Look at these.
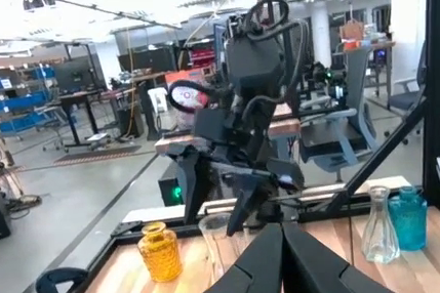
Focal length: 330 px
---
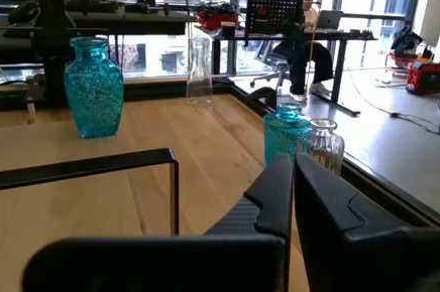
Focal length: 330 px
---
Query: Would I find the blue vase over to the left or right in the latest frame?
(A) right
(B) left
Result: (B) left
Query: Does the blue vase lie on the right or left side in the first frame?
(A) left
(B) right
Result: (B) right
